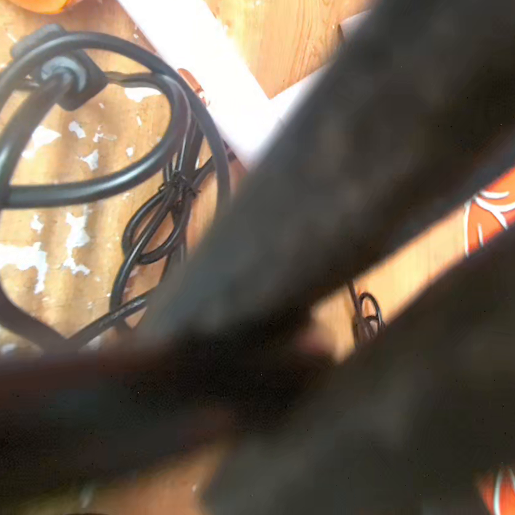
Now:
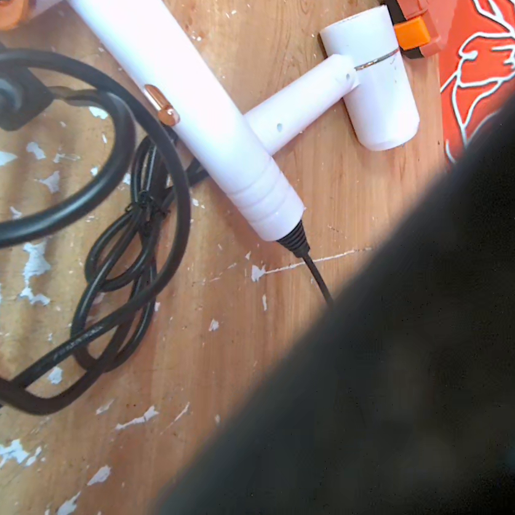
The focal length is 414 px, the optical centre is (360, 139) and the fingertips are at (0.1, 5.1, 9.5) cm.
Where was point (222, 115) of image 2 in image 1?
[249, 98]
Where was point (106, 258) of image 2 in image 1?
[142, 234]
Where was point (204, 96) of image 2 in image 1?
[232, 80]
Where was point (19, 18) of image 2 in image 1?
[65, 2]
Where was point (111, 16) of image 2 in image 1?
[147, 2]
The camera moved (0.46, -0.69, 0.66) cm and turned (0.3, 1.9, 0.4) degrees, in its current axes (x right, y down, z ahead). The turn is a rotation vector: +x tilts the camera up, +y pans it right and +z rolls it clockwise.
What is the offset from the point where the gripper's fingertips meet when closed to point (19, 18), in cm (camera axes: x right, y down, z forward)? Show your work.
Same point in image 1: (65, 2)
Lens distortion: small
Without the rotation = (65, 2) rotated by (-0.3, -1.9, -0.4) degrees = (43, 3)
Shift in x = 43 - 19 = 24 px
Pixels from centre = 43 - 360 = -317 px
Depth = (focal length * move right - pixels from centre * move ahead) / shift = (414 * 0.46 - (-317) * 0.66) / 24 = (190.44 - (-209.22)) / 24 = 399.66 / 24 = 16.7 cm
Right of the camera ~ -13.8 cm
Down from the camera ~ -4.5 cm
From the fingertips = (right, down, depth) - fingertips = (-13.8, -4.5, 16.7) - (0.1, 5.1, 9.5) = (-13.9, -9.6, 7.2) cm
Between the fingers? no
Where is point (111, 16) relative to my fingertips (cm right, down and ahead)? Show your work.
Same point in image 1: (147, 2)
Lens distortion: small
Without the rotation = (147, 2) rotated by (-0.3, -1.9, -0.4) degrees = (129, 4)
Shift in x = 129 - 111 = 18 px
Pixels from centre = 129 - 360 = -231 px
Depth = (focal length * move right - pixels from centre * move ahead) / shift = (414 * 0.46 - (-231) * 0.66) / 18 = (190.44 - (-152.46)) / 18 = 342.9 / 18 = 19.0 cm
Right of the camera ~ -11.4 cm
Down from the camera ~ -5.3 cm
From the fingertips = (right, down, depth) - fingertips = (-11.4, -5.3, 19.0) - (0.1, 5.1, 9.5) = (-11.5, -10.4, 9.5) cm
Between the fingers? no
